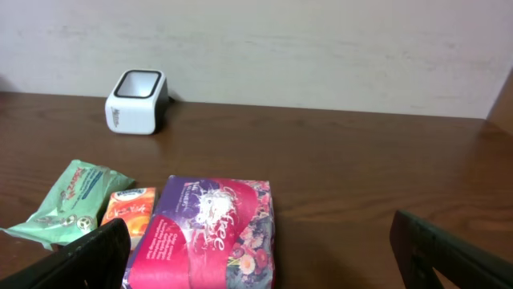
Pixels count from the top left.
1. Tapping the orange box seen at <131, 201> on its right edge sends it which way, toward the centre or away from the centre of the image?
away from the centre
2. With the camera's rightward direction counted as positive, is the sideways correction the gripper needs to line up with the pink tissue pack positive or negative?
negative
